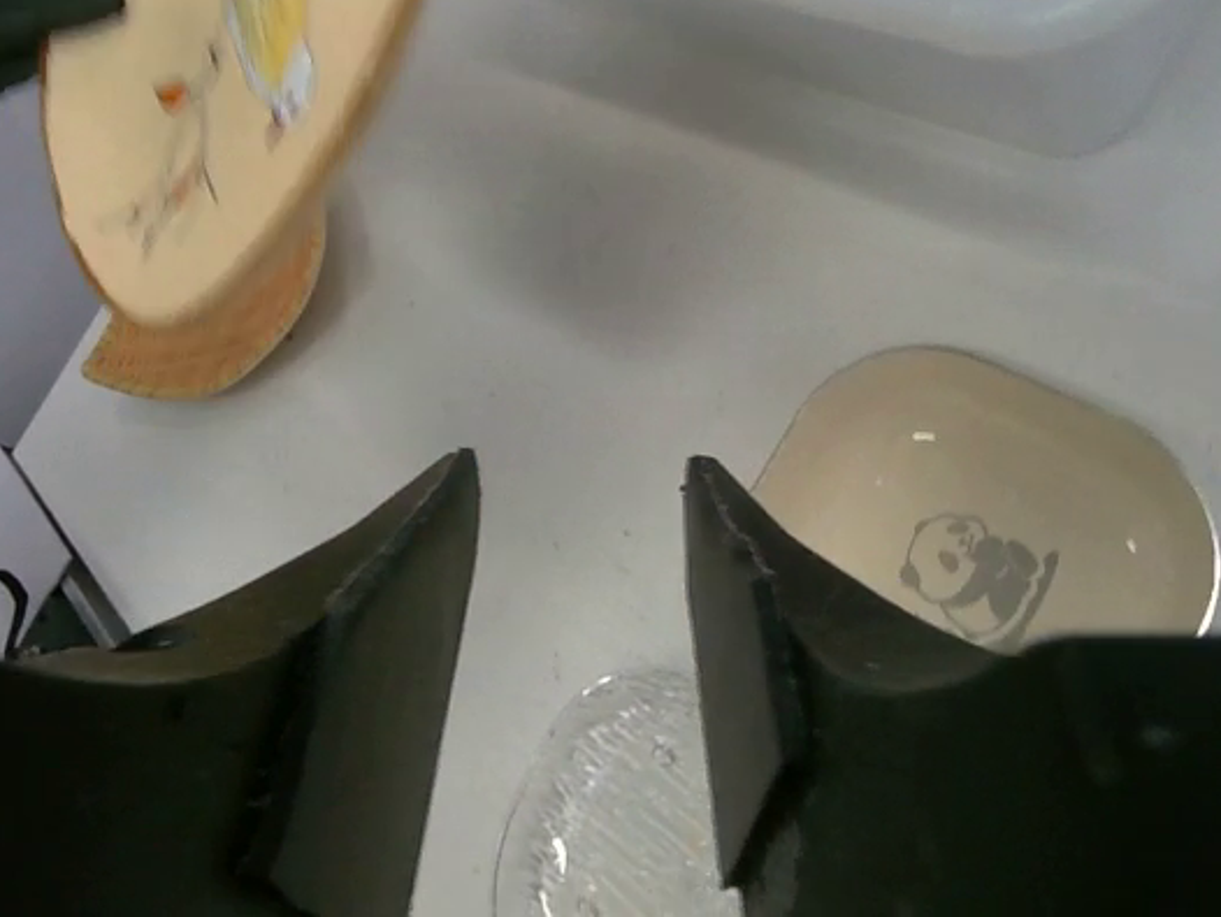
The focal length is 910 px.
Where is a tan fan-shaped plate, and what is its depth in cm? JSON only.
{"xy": [976, 493], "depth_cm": 32.8}
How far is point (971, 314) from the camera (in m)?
0.356
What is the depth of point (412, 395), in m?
0.507
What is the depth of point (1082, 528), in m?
0.308
